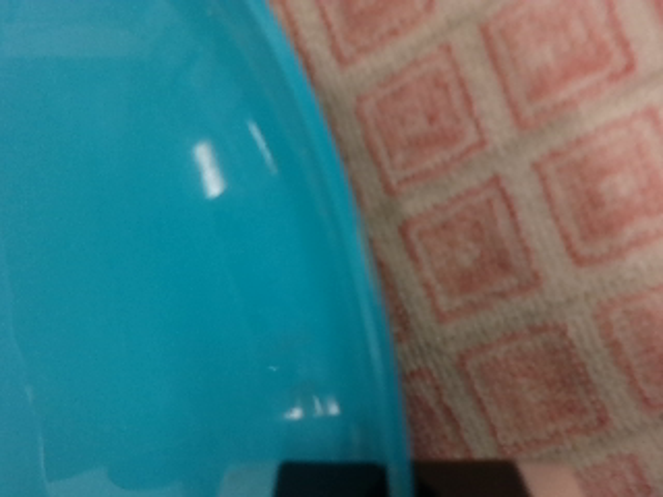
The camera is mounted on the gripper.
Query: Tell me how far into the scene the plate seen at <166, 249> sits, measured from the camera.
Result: The plate seen at <166, 249> sits about 0.113 meters away.
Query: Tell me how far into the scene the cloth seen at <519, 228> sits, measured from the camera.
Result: The cloth seen at <519, 228> sits about 0.096 meters away.
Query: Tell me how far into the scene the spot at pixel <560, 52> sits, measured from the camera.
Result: The spot at pixel <560, 52> sits about 0.091 meters away.
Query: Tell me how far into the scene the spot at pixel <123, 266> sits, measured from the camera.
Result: The spot at pixel <123, 266> sits about 0.116 meters away.
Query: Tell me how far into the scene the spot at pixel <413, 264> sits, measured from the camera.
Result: The spot at pixel <413, 264> sits about 0.103 meters away.
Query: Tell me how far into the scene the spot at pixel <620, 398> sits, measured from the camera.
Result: The spot at pixel <620, 398> sits about 0.094 meters away.
